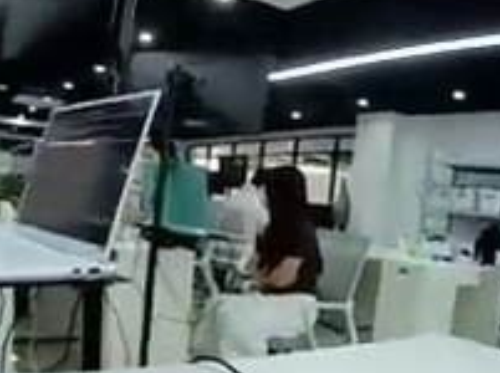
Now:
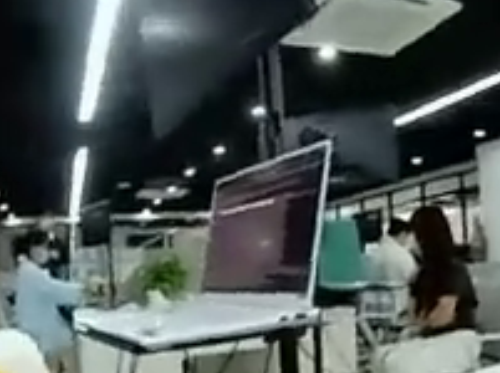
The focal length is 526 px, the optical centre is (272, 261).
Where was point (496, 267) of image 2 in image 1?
[348, 237]
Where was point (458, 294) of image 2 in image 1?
[304, 258]
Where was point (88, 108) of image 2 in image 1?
out of view
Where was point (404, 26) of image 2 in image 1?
out of view
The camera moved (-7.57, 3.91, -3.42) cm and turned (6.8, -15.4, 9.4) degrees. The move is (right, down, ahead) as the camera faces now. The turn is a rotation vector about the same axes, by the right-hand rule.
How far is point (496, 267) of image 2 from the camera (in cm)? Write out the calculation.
In image 1: (348, 237)
Lens distortion: too large to triangulate
Depth by eye ≈ 243.3 cm
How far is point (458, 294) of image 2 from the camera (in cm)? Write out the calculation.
In image 1: (304, 258)
Lens distortion: too large to triangulate
Depth by eye ≈ 225.8 cm
